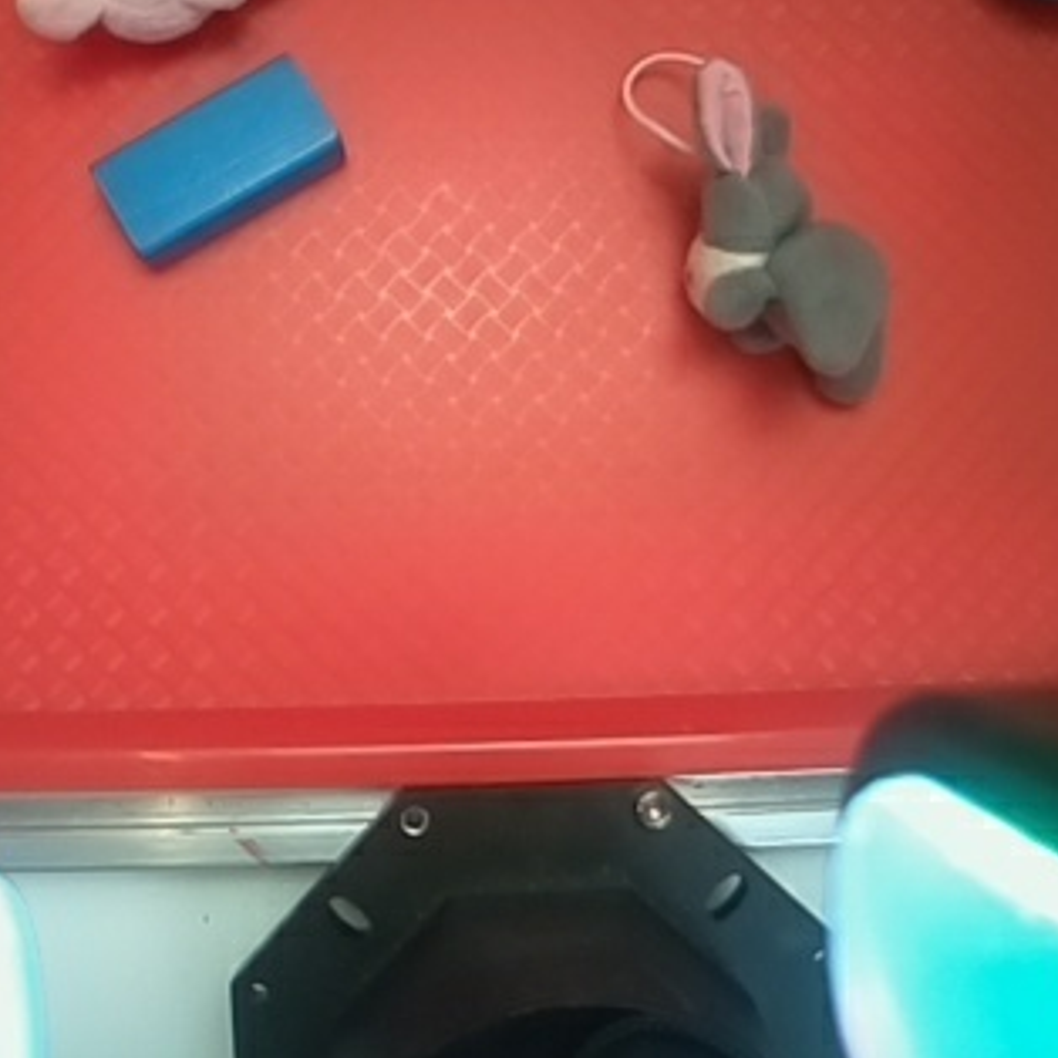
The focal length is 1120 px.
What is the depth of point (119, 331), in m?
0.315
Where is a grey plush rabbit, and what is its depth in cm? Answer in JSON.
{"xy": [749, 257], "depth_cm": 29.4}
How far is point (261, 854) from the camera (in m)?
0.309
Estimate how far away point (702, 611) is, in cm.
31.1
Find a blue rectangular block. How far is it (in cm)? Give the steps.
Pixel: (240, 149)
Opposite edges: (118, 220), (320, 105)
Span in pixels = √((320 − 118)² + (220 − 105)²) = 232 px
True span ≈ 6.5 cm
Depth = focal length × true span / span in pixels = 1120 × 6.5 / 232 = 31.4 cm
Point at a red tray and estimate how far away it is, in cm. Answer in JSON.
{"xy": [399, 486], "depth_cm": 31.3}
